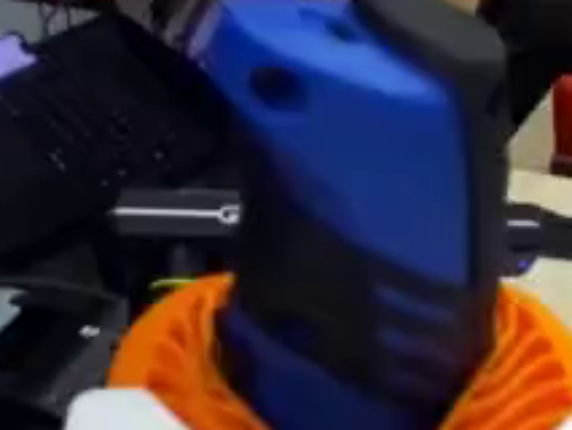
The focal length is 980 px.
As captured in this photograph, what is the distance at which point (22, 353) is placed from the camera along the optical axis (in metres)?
0.406

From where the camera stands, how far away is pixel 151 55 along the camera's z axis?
1.021 meters

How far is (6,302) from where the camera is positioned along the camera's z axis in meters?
0.426

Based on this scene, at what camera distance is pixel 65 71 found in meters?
1.063

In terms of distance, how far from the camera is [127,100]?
3.248ft

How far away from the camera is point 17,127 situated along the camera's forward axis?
989 millimetres

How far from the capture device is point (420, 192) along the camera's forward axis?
0.152 m
